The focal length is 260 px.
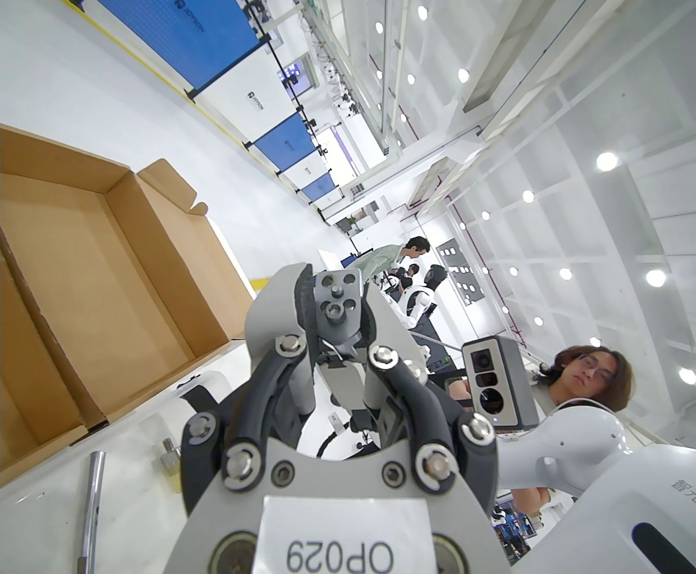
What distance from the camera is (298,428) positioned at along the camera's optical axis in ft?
0.31

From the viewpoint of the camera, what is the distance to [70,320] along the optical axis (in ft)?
0.89

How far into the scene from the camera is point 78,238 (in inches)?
12.67

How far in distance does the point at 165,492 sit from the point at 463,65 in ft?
19.85

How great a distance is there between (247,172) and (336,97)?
147.00 inches

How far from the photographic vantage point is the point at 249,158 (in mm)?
3994

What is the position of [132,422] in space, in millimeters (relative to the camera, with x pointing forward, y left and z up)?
(278, 231, -145)

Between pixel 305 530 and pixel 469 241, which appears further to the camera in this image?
pixel 469 241

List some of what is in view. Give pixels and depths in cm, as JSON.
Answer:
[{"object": "block", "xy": [337, 282], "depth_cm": 12.5}, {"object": "bolt", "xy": [171, 455], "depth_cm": 29.1}]

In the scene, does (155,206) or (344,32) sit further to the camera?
(344,32)

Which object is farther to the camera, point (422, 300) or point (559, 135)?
point (559, 135)

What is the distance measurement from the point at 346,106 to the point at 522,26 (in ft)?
12.38

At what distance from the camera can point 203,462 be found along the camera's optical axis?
0.06 meters

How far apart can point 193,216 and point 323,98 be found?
6.63 metres

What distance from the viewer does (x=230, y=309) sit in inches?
19.80

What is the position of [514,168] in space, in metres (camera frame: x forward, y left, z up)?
(4.601, -3.215, 2.272)

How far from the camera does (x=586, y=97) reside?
2922mm

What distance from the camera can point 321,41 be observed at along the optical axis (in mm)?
5169
